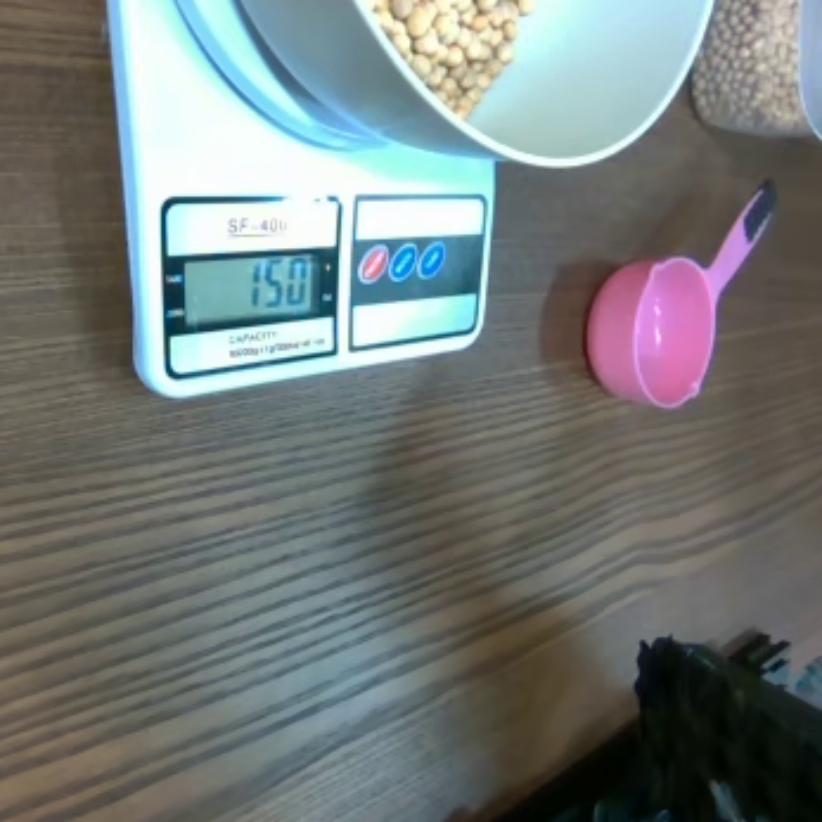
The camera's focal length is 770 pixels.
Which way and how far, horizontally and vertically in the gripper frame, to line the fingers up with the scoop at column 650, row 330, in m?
Right by 0.177m and down by 0.067m
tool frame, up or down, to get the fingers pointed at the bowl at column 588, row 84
Up
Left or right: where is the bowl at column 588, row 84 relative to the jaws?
Right
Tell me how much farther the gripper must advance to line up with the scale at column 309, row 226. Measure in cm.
18.4cm
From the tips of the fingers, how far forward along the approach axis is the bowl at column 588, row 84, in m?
0.188m
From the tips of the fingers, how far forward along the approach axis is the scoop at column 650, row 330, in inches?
11.7in
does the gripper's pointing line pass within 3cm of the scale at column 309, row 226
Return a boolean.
True
